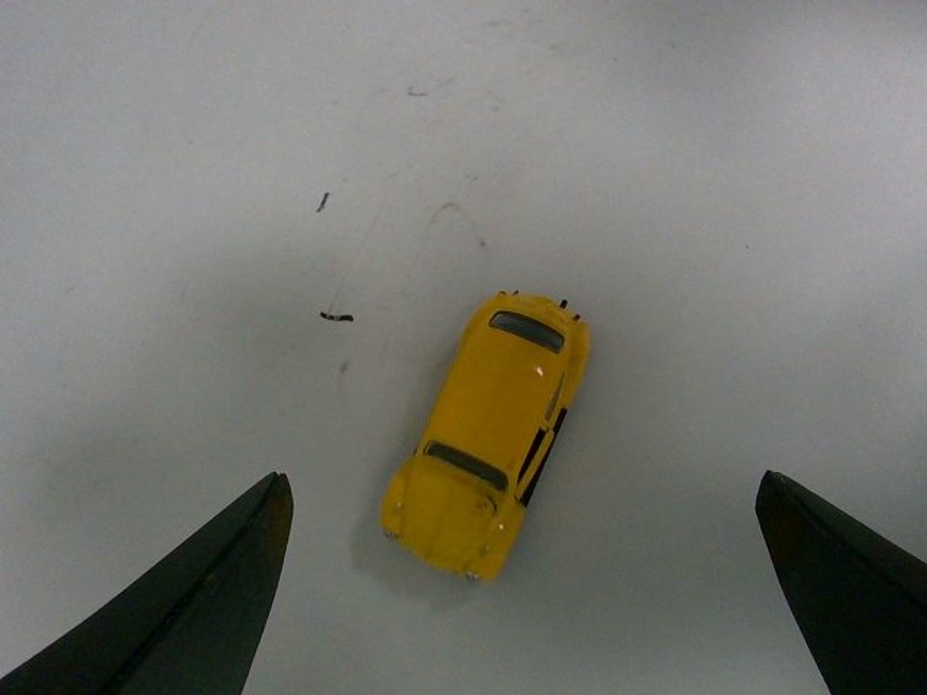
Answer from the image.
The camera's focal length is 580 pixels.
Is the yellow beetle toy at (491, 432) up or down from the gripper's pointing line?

Down.

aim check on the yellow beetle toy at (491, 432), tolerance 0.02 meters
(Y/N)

N.

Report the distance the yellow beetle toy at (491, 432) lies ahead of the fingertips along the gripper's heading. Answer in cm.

6.2 centimeters.

